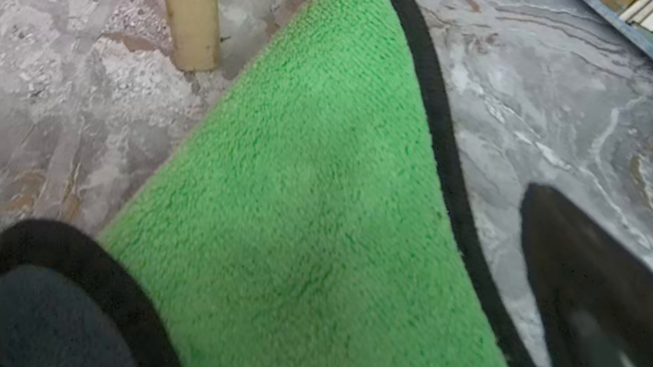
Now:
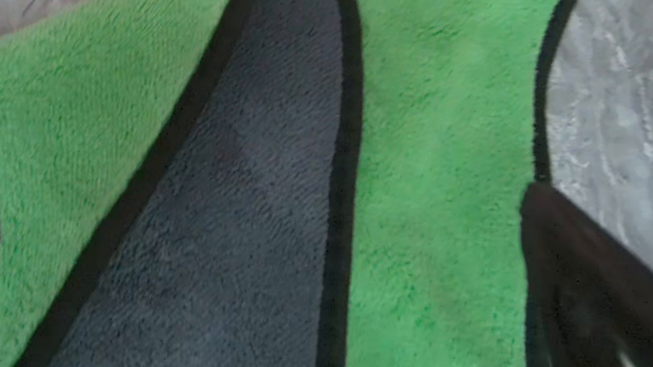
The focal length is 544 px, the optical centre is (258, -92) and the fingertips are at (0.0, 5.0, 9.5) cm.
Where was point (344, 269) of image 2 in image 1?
out of view
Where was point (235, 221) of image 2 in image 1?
out of view
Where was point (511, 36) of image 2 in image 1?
[404, 222]
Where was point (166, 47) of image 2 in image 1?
out of view
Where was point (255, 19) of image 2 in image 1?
out of view
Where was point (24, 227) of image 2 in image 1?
out of view
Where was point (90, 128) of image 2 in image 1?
out of view
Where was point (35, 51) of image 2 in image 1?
out of view
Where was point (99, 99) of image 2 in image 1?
out of view
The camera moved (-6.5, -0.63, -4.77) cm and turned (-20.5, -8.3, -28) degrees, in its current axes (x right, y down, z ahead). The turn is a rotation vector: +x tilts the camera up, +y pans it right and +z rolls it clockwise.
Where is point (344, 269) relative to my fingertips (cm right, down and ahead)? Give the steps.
Match in image 1: out of view, so can't triangulate
Estimated depth ~ 16.9 cm
Right of the camera ~ 2.7 cm
Down from the camera ~ 10.5 cm
Offset = (right, down, depth) - fingertips = (2.7, 10.5, 16.9) - (0.0, 5.0, 9.5) = (2.7, 5.5, 7.4) cm
Would closing now pinch that exact spot? no
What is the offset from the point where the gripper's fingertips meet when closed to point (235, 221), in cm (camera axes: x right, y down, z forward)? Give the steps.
Match in image 1: out of view, so can't triangulate
Estimated depth ~ 17.0 cm
Right of the camera ~ -0.7 cm
Down from the camera ~ 9.2 cm
Offset = (right, down, depth) - fingertips = (-0.7, 9.2, 17.0) - (0.0, 5.0, 9.5) = (-0.7, 4.2, 7.5) cm
Would closing now pinch that exact spot? no
